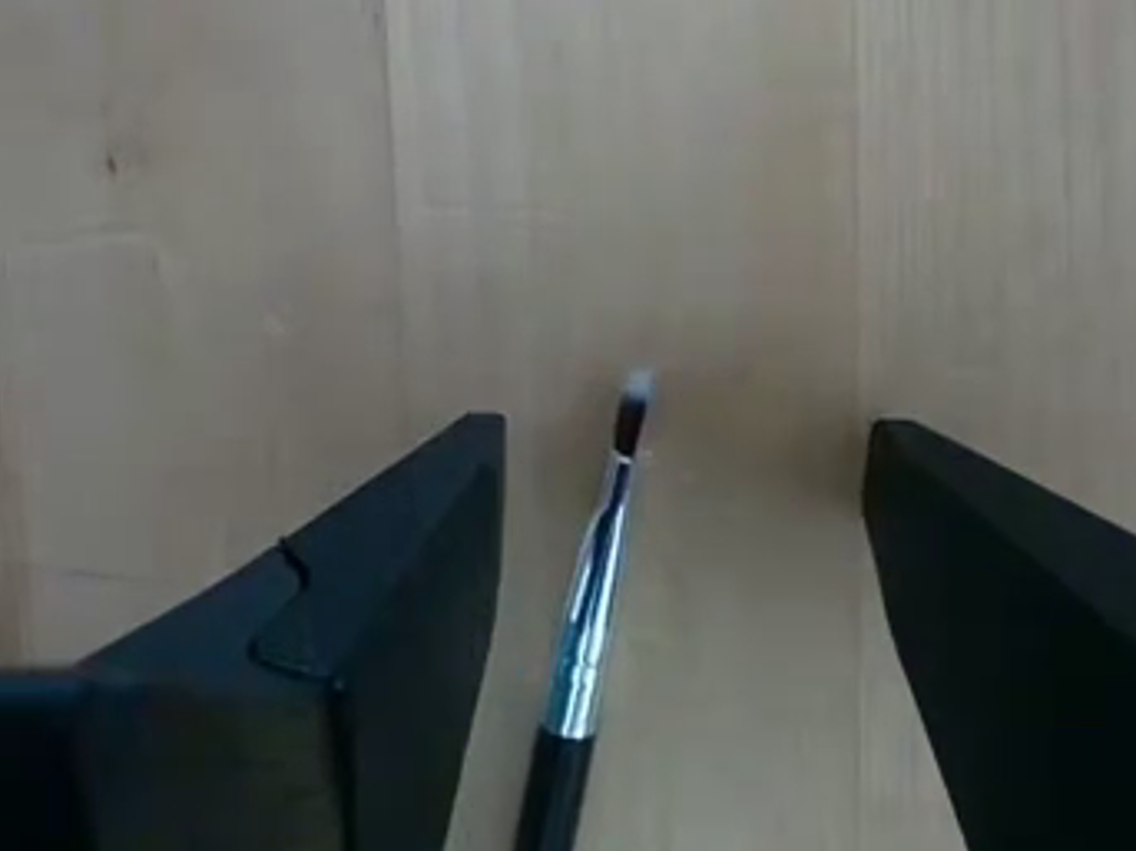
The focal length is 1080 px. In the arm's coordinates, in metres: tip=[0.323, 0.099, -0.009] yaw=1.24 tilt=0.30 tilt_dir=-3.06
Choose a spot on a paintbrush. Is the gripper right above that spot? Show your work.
Paintbrush: pixel (594, 597)
Spot straight below the gripper: (686, 457)
Error right in the image ≈ -0.009 m
Error up in the image ≈ -0.016 m
Image right, in the arm's axes = (cos(yaw), sin(yaw)) = (cos(1.24), sin(1.24)) = (0.325, 0.946)
Image up, in the arm's axes = (-sin(yaw), cos(yaw)) = (-0.946, 0.325)
Move = error right * image right + error up * image up = -0.009 * (0.325, 0.946) + (-0.016) * (-0.946, 0.325) = (0.012, -0.014) m
New position = tip + move = (0.323, 0.099) + (0.012, -0.014) = (0.335, 0.085) m
Length of the move = sqrt(0.012^2 + (-0.014)^2) = 0.018 m
Lined up (within 0.02 m)? 0.018 < 0.02, so yes
